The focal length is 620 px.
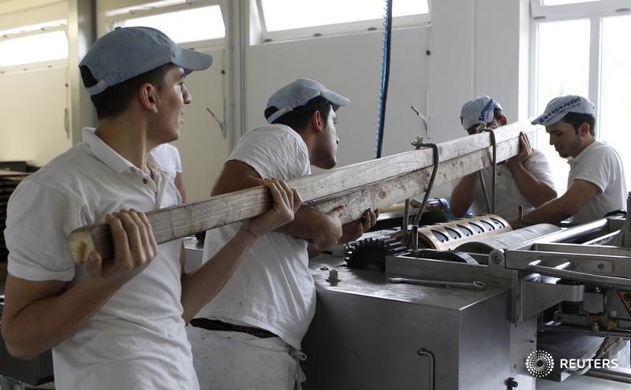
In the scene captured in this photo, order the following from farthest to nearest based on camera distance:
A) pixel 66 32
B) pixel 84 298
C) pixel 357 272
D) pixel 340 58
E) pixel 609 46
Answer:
pixel 66 32 > pixel 340 58 > pixel 609 46 > pixel 357 272 > pixel 84 298

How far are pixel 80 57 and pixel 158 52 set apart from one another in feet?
18.9

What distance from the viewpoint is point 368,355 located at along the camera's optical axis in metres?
1.36

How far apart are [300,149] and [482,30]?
2.92 m

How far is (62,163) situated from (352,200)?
2.37 ft

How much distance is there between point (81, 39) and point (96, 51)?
575 cm

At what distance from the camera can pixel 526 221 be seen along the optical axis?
2387 mm

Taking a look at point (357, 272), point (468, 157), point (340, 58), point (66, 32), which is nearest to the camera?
point (357, 272)

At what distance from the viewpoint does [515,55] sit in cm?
381

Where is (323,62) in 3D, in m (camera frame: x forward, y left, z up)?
(4.68, -0.06, 1.00)

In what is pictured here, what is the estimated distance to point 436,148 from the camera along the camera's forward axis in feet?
5.60

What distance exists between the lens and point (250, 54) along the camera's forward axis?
5.13 metres

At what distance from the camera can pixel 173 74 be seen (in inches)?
40.3

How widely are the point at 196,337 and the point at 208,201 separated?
53cm

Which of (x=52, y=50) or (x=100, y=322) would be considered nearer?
(x=100, y=322)

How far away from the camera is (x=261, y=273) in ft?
4.28

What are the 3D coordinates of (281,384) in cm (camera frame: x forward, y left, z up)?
(132, 7, -41)

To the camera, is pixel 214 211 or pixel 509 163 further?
pixel 509 163

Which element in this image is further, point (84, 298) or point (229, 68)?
point (229, 68)

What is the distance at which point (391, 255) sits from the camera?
1591 millimetres

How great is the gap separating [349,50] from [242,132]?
1.27m

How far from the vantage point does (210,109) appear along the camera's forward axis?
5.36 metres

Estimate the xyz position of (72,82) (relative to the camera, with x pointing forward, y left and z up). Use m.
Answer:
(6.33, 2.49, 1.16)
